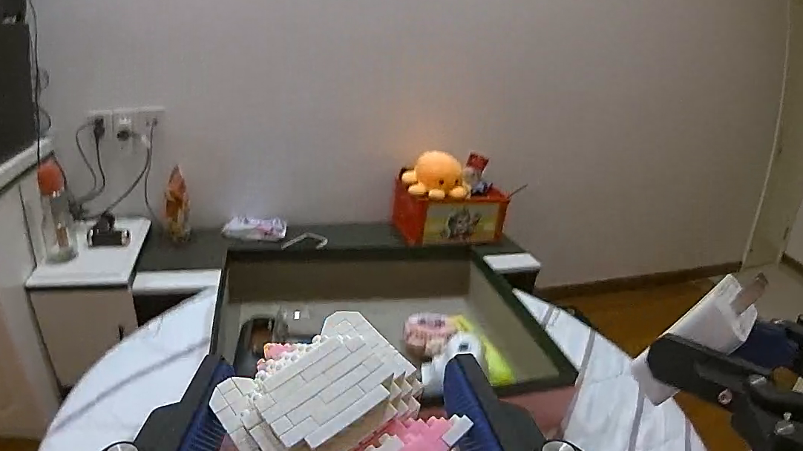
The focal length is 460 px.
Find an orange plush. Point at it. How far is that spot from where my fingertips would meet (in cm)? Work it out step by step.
Where the fingertips would meet: pixel (334, 365), depth ≈ 13.1 cm
Orange plush: pixel (434, 174), depth ≈ 128.3 cm
Forward = object depth - fingertip depth = 128.3 - 13.1 = 115.2 cm
Right of the fingertips ≈ 28.5 cm
Down from the fingertips ≈ -24.0 cm
Total distance = √(forward² + right² + down²) = √(115.2² + 28.5² + (-24.0)²) = 121.1 cm
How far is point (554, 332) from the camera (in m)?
0.443
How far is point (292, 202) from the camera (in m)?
1.432
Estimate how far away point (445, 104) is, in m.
1.398
